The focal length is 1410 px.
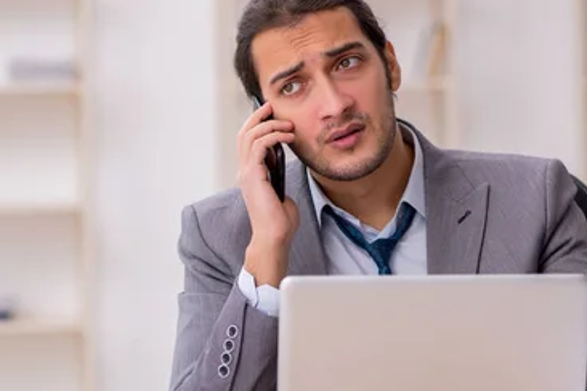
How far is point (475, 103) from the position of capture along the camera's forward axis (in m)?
5.46

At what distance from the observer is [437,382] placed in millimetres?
1616

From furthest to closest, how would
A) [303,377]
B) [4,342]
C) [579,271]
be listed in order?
[4,342] → [579,271] → [303,377]

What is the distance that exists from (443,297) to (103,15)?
3912mm

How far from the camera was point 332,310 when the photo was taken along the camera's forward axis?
1.60m

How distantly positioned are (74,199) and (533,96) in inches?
70.9

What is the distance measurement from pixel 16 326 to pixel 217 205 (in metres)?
2.79

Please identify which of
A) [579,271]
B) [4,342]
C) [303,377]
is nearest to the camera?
[303,377]

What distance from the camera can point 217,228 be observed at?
91.4 inches

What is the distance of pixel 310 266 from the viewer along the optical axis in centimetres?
228

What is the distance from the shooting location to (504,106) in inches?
215

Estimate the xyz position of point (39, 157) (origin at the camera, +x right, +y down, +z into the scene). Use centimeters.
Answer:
(-96, -14, 531)

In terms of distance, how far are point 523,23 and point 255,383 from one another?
3.71 m

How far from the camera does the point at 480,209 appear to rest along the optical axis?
229 centimetres

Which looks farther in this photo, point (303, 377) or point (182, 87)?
point (182, 87)

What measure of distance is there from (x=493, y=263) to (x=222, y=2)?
10.2ft

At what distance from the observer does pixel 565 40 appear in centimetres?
547

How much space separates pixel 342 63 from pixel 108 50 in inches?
122

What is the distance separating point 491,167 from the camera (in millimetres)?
2354

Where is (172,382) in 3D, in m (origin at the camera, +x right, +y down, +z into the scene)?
(-0.19, 0.29, 2.18)

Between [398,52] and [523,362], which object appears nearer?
[523,362]

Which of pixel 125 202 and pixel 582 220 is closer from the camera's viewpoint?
pixel 582 220

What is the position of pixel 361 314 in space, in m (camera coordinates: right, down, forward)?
(0.08, 0.13, 1.60)
